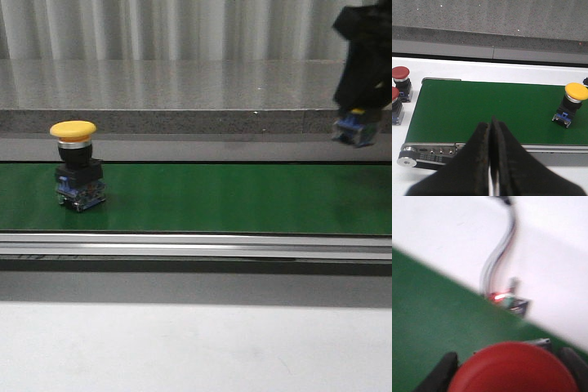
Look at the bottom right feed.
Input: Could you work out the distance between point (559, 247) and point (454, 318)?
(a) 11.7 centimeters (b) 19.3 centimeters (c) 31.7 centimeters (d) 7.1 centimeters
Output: a
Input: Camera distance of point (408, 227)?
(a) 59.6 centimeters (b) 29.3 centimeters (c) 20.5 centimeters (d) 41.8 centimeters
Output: b
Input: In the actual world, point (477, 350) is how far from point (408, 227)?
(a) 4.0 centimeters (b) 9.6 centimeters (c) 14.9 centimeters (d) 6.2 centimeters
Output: c
